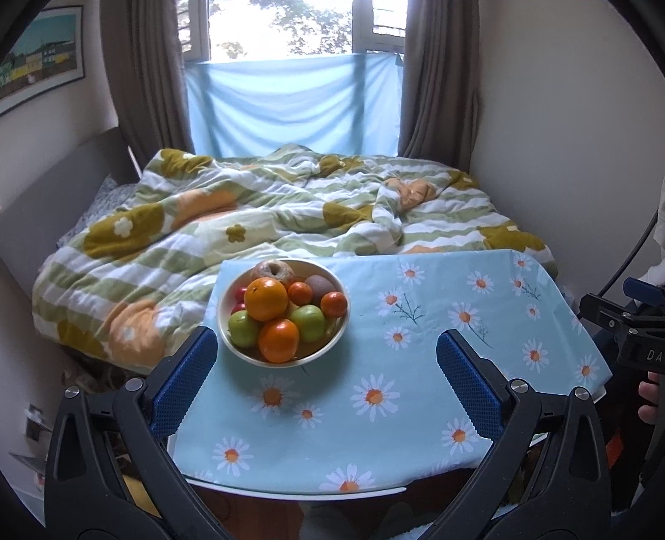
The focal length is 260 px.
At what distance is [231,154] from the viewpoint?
1467 mm

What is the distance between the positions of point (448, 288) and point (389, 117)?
1.387 m

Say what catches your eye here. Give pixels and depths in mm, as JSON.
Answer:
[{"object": "striped flowered duvet", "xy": [266, 216], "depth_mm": 843}, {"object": "cream bowl", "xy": [228, 330], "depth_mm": 350}, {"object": "daisy-print table", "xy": [373, 377], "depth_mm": 335}]

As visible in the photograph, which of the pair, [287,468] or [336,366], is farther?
[336,366]

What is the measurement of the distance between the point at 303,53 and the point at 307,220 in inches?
43.65

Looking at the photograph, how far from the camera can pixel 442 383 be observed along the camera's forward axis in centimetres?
32.1

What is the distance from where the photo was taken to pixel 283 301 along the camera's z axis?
0.329 m

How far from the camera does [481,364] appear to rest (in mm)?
82

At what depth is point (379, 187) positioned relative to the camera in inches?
40.26

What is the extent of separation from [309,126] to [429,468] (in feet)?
5.376

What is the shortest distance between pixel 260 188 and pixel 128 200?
0.603 m

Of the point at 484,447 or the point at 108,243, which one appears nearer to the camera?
the point at 484,447

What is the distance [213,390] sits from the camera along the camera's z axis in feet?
1.016

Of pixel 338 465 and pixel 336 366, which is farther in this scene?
pixel 336 366

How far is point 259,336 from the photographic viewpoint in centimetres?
32.1

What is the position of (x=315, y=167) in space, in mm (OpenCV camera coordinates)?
(-78, -478, 1163)

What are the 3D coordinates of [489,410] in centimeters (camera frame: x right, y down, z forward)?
(5.2, 4.7, 6.6)

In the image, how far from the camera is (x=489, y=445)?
242 millimetres
